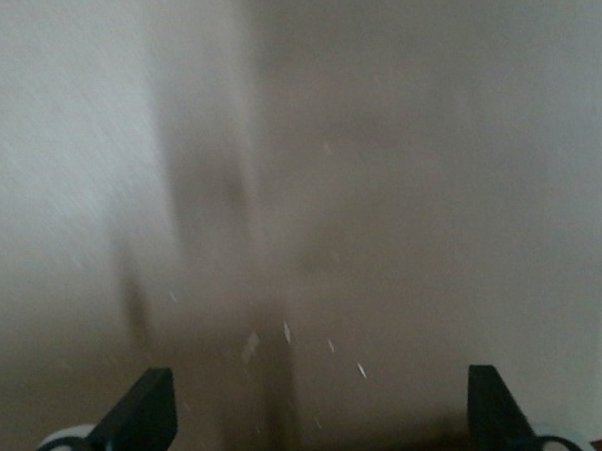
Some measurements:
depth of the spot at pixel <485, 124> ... 24.3 cm.
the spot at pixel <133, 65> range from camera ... 21.6 cm.
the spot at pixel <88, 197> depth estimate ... 23.2 cm.
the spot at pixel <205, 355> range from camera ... 26.4 cm.
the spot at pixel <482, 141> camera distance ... 24.6 cm.
